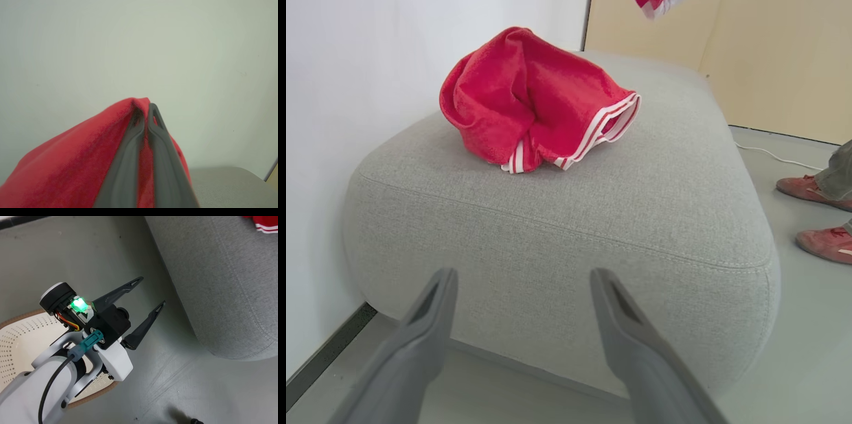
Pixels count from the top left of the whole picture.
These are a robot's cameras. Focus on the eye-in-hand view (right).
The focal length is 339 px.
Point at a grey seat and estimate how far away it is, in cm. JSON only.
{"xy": [573, 219], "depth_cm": 35.4}
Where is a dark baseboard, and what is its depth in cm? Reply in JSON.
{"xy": [292, 391], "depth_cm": 48.6}
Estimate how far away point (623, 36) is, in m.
1.558
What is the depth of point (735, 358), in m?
0.358
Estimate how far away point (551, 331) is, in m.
0.400
